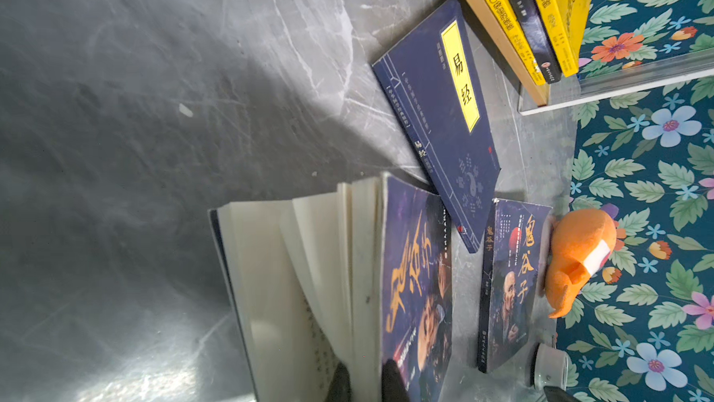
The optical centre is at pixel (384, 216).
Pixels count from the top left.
### From the gripper camera's point of view, where exactly is the navy book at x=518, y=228? Please answer with x, y, z in centimeters using the axes x forward, y left, z up.
37.9, -21.0, -0.8

